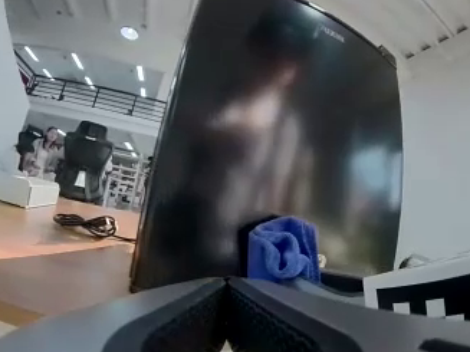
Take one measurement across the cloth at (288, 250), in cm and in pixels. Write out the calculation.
Actual size ≈ 7.6 cm
Edges: (247, 250), (318, 250)
Apparent size = 318 - 247 = 71 px
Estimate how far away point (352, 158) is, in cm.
29.2
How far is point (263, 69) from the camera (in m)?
0.261
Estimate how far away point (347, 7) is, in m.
1.727
